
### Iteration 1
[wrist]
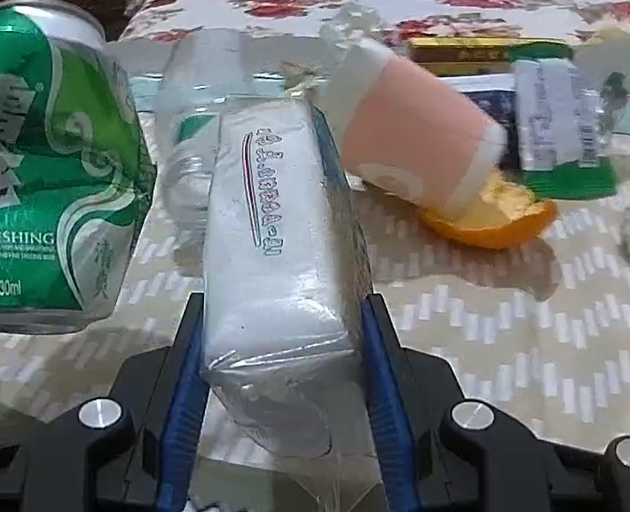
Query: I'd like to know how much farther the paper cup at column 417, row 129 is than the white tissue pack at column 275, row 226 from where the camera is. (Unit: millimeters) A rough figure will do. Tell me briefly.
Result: About 107mm further away.
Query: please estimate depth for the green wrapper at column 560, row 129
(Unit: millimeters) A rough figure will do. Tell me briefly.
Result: Around 278mm.
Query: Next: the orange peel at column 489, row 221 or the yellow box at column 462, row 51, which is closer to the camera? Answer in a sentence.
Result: It's the orange peel.
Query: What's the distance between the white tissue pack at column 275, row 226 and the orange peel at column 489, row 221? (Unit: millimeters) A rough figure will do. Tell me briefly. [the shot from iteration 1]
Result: Approximately 140mm.

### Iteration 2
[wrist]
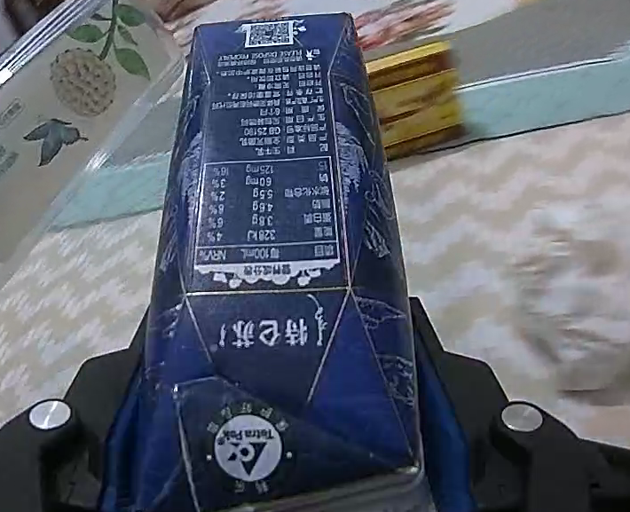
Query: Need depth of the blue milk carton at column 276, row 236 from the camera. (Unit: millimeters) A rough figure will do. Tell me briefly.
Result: Roughly 95mm from the viewpoint.
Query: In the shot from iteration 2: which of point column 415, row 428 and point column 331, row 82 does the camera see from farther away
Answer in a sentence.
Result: That would be point column 331, row 82.
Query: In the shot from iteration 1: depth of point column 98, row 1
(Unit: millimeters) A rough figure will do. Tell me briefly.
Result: Looks like 1718mm.

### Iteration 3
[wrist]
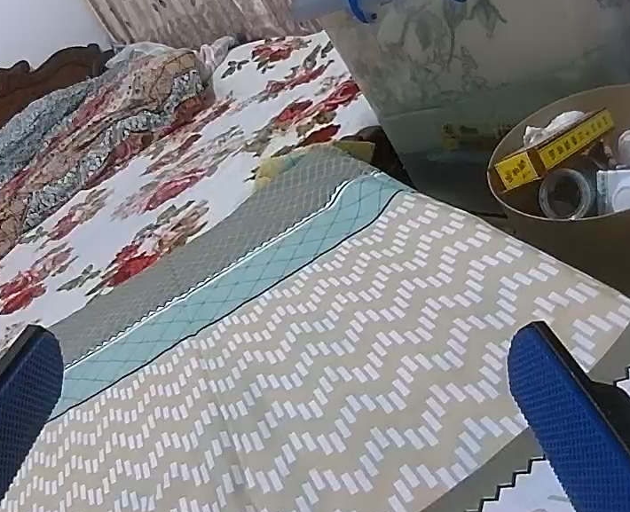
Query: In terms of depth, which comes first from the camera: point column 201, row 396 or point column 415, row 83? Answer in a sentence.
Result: Point column 201, row 396 is in front.
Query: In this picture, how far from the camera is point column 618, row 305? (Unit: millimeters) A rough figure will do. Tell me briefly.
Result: Approximately 273mm.
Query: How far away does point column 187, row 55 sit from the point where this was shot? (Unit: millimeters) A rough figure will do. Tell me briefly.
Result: Looks like 1635mm.
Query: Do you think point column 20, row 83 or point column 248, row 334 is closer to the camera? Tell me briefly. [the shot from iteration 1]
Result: Looks like point column 248, row 334.
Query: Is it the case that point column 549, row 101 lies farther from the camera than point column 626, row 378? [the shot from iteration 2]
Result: yes
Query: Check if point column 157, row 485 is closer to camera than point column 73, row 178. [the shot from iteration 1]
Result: yes
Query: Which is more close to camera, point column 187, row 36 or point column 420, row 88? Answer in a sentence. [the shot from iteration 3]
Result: Point column 420, row 88 is closer to the camera.
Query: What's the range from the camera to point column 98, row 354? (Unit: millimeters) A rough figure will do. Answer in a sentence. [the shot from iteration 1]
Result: The camera is 218mm from point column 98, row 354.
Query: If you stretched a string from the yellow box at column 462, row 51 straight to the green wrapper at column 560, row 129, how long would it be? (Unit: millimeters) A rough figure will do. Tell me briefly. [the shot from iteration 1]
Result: 94mm or so.
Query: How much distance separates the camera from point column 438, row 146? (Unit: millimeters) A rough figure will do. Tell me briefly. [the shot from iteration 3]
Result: Maybe 730mm.
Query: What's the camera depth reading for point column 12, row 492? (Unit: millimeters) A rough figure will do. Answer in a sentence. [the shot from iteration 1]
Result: The depth is 65mm.
